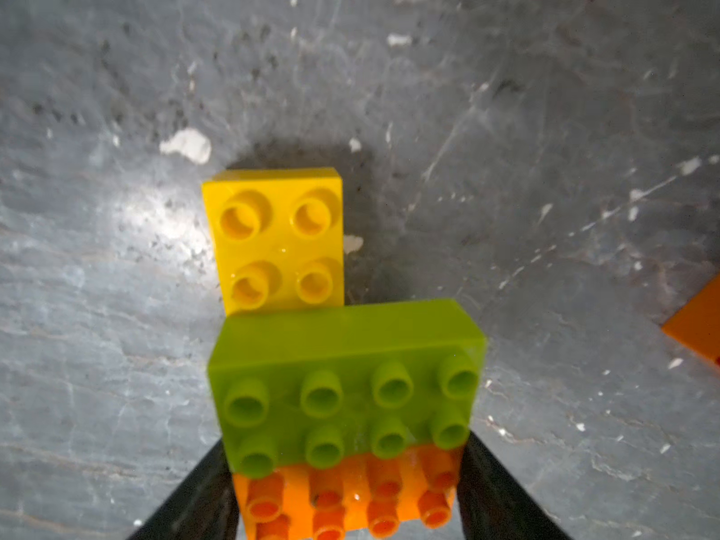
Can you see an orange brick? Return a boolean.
true
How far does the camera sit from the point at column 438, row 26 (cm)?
It's 7.7 centimeters away.
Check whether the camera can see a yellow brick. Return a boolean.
true
